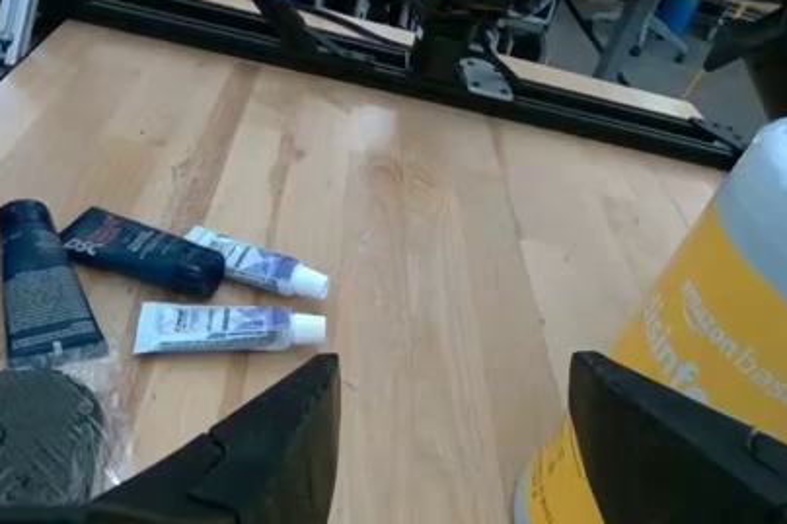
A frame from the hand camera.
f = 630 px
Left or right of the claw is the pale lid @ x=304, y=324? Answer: left
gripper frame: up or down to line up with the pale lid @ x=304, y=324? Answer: down
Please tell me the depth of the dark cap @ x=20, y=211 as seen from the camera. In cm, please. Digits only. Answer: 35.1
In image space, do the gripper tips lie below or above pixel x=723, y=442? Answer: above
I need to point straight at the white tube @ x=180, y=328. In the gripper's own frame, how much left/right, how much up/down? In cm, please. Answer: 12.6 left and 9.3 down
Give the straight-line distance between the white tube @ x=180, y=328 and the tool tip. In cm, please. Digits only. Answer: 26.1
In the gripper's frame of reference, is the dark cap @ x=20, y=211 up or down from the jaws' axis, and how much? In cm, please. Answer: 3.7 down
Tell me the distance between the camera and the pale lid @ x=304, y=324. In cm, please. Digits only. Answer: 35.4
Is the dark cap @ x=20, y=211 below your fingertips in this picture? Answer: no
